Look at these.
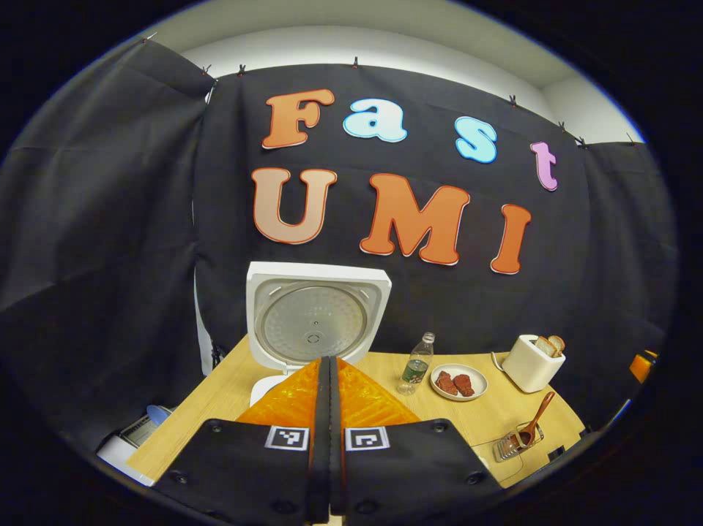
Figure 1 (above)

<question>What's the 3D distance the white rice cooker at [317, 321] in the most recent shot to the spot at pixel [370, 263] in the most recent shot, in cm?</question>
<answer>about 46.7 cm</answer>
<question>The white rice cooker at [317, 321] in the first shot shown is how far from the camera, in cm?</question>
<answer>about 36.5 cm</answer>
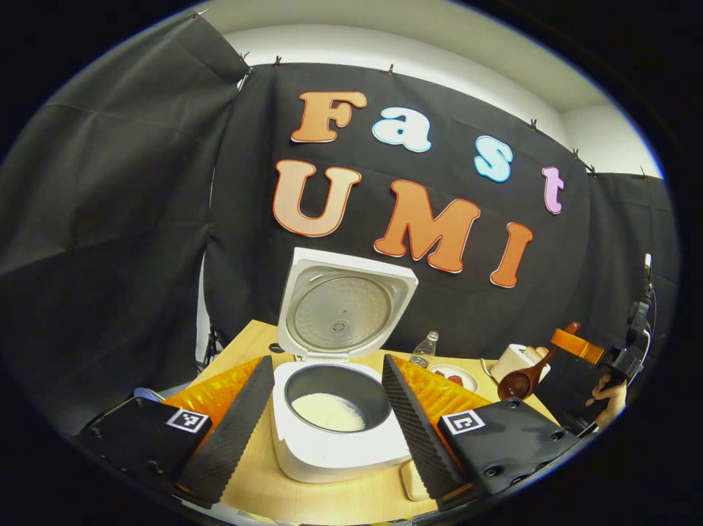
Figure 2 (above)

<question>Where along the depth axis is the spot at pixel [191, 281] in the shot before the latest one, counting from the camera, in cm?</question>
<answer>about 83.7 cm</answer>
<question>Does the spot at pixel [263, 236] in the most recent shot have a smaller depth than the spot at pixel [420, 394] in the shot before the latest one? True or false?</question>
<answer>false</answer>
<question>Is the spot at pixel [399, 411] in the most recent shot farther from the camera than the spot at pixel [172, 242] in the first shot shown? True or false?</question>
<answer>false</answer>
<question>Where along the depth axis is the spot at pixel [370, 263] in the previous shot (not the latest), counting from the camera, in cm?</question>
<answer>about 80.5 cm</answer>
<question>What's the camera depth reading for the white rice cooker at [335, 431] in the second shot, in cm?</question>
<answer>about 25.0 cm</answer>
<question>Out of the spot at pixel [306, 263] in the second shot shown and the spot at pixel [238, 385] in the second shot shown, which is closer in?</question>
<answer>the spot at pixel [238, 385] in the second shot shown</answer>
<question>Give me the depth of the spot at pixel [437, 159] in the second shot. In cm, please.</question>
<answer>about 76.5 cm</answer>
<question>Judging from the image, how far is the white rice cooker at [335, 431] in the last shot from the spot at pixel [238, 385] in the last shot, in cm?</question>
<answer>about 25.1 cm</answer>
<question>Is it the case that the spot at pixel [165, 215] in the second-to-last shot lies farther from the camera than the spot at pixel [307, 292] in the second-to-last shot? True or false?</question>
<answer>true</answer>
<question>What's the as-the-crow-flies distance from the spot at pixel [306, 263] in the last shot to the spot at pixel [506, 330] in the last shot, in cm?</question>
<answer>about 102.5 cm</answer>
